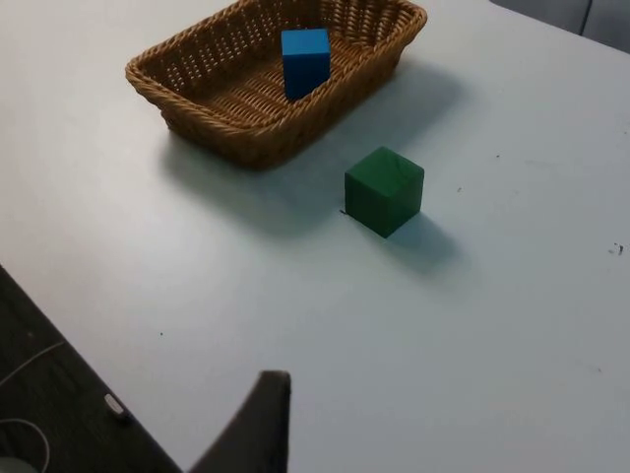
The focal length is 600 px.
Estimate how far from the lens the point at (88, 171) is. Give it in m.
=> Close to 0.601 meters.
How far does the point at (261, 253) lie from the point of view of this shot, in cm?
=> It's about 52.4 centimeters away.
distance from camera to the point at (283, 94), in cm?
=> 66.6 centimeters or so.
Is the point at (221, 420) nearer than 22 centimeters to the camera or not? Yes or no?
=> no
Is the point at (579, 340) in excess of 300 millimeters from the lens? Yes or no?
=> yes
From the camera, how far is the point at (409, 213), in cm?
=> Its depth is about 53.7 centimeters.
